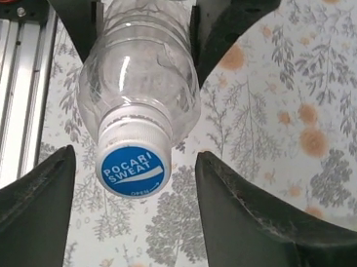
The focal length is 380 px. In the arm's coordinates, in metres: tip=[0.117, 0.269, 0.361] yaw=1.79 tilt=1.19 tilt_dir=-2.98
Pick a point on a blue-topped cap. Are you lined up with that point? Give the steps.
Blue-topped cap: pixel (133, 170)
Going straight down, the gripper lands at: (134, 158)
Offset right in the picture ≈ -0.001 m
Offset up in the picture ≈ -0.005 m
Picture right, in the arm's axes = (cos(yaw), sin(yaw)) = (cos(1.79), sin(1.79)) = (-0.217, 0.976)
Picture up, in the arm's axes = (-sin(yaw), cos(yaw)) = (-0.976, -0.217)
Move = offset right × picture right + offset up × picture up = -0.001 × (-0.217, 0.976) + (-0.005) × (-0.976, -0.217) = (0.005, 0.000) m
Target = tip + move = (0.117, 0.269) + (0.005, 0.000) = (0.122, 0.269) m
Distance to move = √(0.005² + 0.000²) = 0.005 m
Lined up (within 0.02 m)? 0.005 < 0.02, so yes
